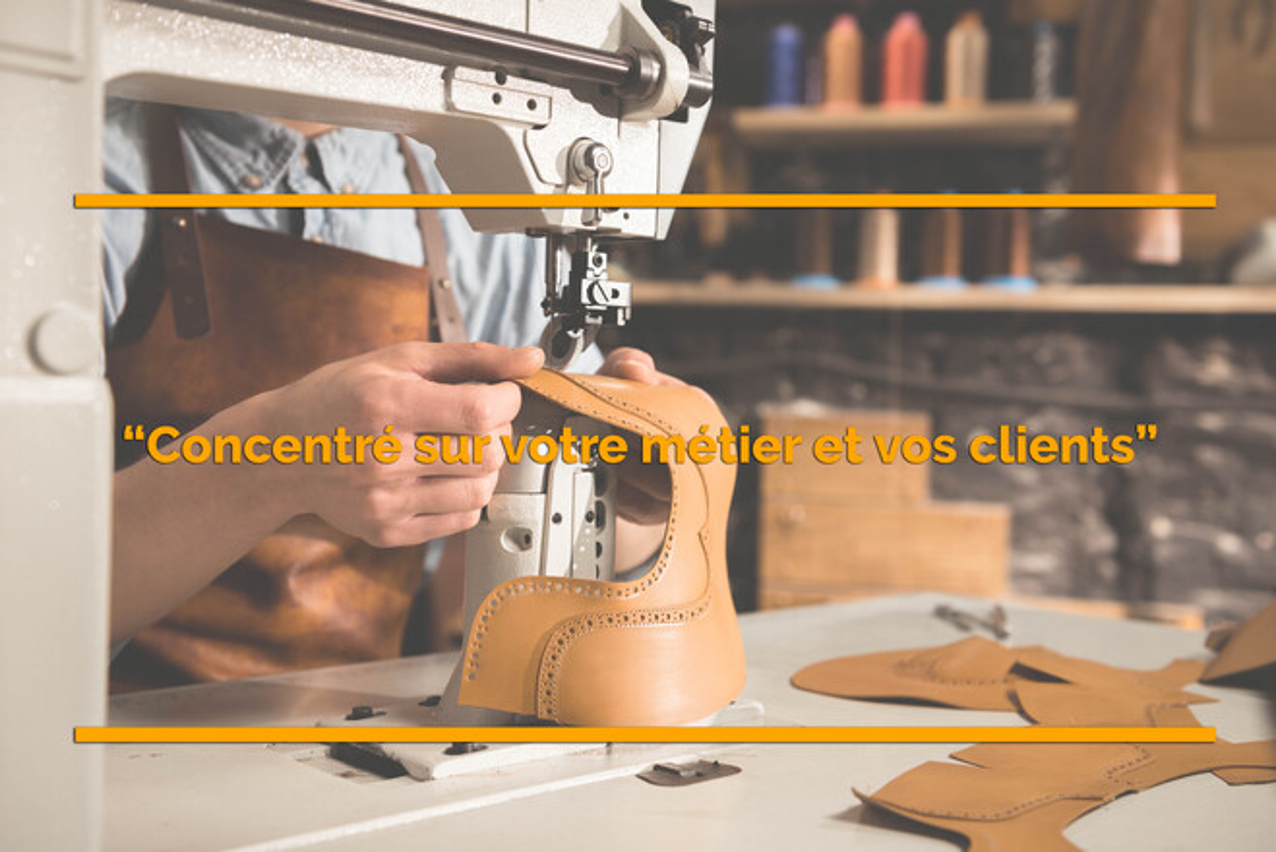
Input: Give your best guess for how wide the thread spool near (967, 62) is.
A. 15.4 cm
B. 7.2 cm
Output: B. 7.2 cm
